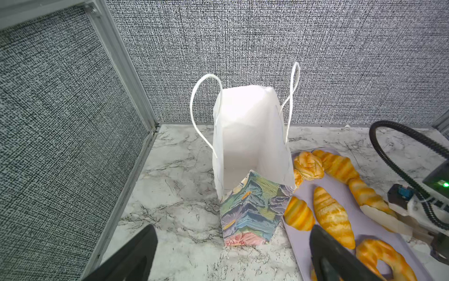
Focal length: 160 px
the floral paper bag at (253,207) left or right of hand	right
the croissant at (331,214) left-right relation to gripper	right
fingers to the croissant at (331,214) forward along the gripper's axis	20.2 centimeters
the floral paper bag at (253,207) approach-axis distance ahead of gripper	11.1 centimeters
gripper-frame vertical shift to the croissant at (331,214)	down by 22.2 centimeters
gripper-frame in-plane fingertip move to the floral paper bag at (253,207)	right by 3.6 centimeters and down by 9.9 centimeters
